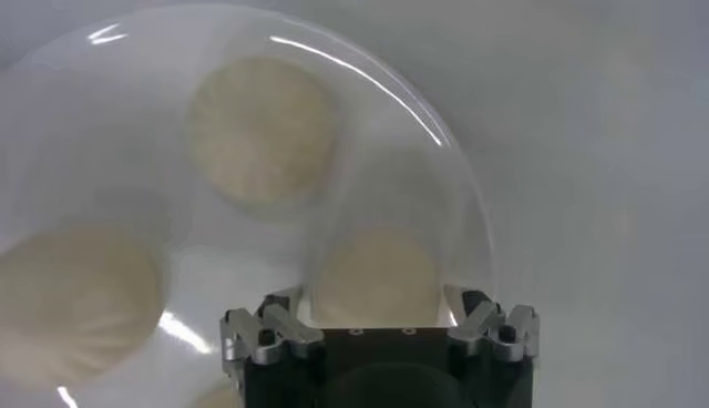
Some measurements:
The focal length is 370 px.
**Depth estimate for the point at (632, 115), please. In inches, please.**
10.3

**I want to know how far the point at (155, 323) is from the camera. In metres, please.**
0.212

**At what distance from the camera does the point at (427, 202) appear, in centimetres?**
23.1

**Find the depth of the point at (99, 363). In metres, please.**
0.193

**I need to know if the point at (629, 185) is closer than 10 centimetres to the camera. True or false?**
false

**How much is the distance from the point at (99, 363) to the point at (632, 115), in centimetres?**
37.2

